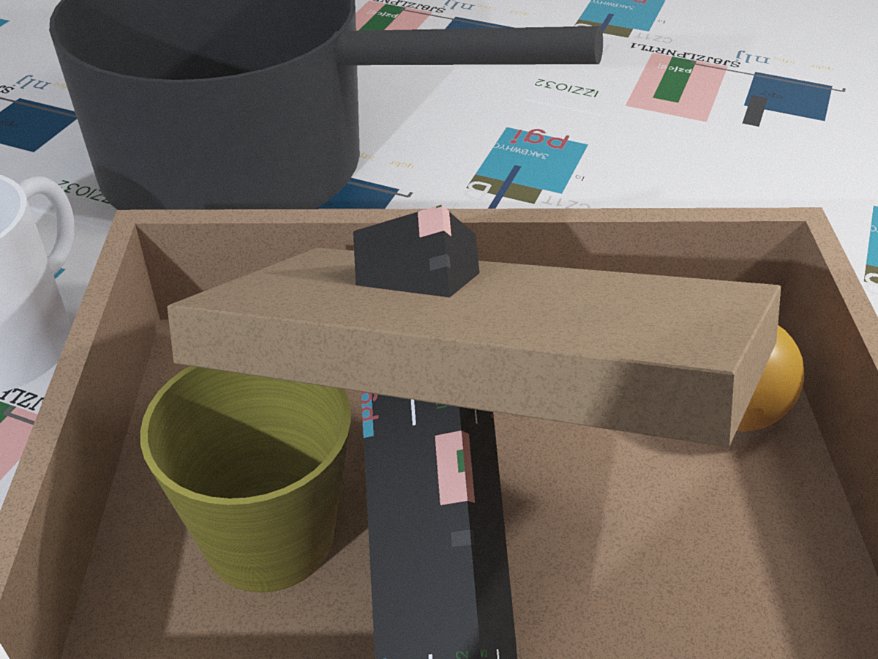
> what depth is the spot at pixel x=104, y=284 at
Use millimetres. Use a full sentence.
The spot at pixel x=104, y=284 appears at a camera distance of 498 millimetres.
> Does the camera see the box @ x=500, y=341 at a greater distance than the mug @ x=31, y=283?
No
> between the pot @ x=254, y=115 and the cup @ x=250, y=458 which is further from camera
Use a full sentence.
Of the two, the pot @ x=254, y=115 and the cup @ x=250, y=458, the farther is the pot.
> Would you say the spot at pixel x=268, y=522 lies more than 200 millimetres from where the camera is?
Yes
> Compute the norm of the vector from the cup @ x=250, y=458 to the box @ x=500, y=341. Use millimetres. Use a full sentence.
The distance of the cup @ x=250, y=458 from the box @ x=500, y=341 is about 177 millimetres.
> I'd like the distance from the camera to the spot at pixel x=694, y=403. Use millimetres. Use a full sentence.
The distance from the camera to the spot at pixel x=694, y=403 comes out to 327 millimetres.
